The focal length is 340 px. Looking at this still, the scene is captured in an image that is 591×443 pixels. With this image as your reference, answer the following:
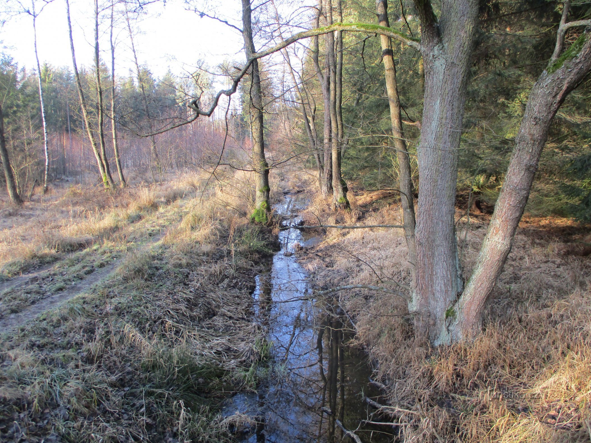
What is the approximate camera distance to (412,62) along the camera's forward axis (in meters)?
8.40

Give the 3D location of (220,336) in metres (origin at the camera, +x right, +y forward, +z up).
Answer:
(-1.21, 5.43, -1.85)

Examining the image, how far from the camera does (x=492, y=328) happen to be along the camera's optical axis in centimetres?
407

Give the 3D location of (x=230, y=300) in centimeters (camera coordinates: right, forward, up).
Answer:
(-128, 661, -154)

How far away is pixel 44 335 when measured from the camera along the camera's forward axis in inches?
166

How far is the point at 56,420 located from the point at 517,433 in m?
4.23

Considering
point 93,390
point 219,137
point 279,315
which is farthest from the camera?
point 219,137

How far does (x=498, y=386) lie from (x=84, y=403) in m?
4.34

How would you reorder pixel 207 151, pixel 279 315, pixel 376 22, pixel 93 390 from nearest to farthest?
pixel 93 390 < pixel 279 315 < pixel 376 22 < pixel 207 151

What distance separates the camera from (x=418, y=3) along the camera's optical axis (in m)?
3.48

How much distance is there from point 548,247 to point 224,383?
6652 mm

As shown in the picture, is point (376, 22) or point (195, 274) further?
point (376, 22)

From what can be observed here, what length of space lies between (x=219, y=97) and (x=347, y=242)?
6.59 metres

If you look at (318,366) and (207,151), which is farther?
(207,151)

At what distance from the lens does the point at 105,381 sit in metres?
3.72

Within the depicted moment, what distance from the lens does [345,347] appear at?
5.53m

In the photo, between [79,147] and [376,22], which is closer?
[376,22]

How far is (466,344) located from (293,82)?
1638 centimetres

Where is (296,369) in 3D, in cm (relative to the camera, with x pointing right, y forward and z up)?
(1, 495, -218)

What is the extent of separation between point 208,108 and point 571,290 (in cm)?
550

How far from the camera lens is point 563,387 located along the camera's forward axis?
3238 millimetres

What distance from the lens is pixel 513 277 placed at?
5733 mm

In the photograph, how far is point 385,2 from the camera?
17.6 ft
